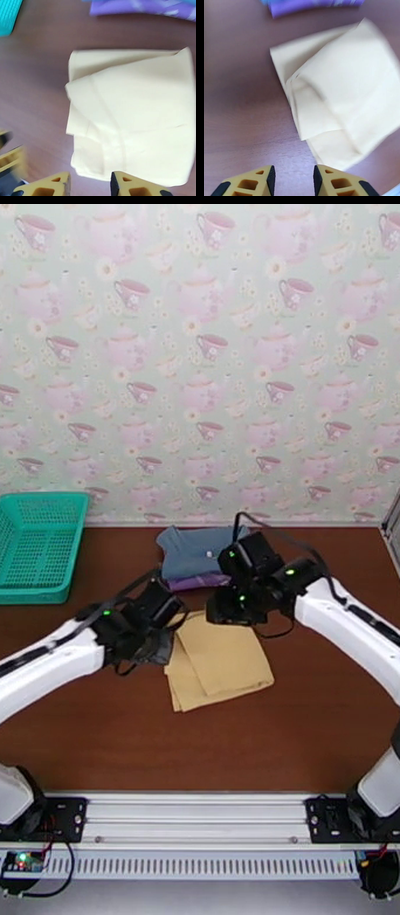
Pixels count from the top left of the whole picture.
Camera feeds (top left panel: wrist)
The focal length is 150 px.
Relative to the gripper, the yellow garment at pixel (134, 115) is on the right.
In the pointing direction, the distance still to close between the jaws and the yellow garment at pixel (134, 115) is 129mm.
